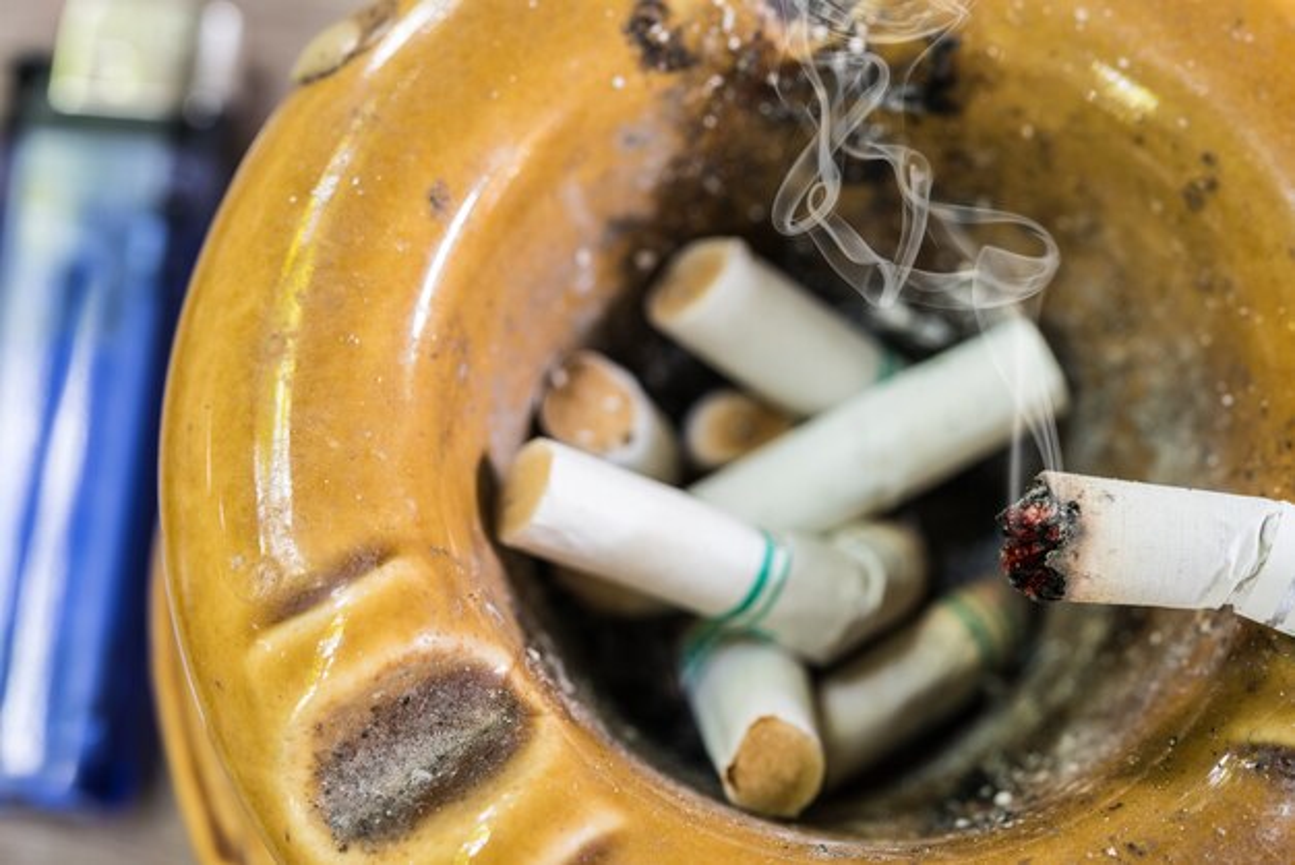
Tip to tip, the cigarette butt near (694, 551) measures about three centimetres.
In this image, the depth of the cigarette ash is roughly fourteen centimetres.
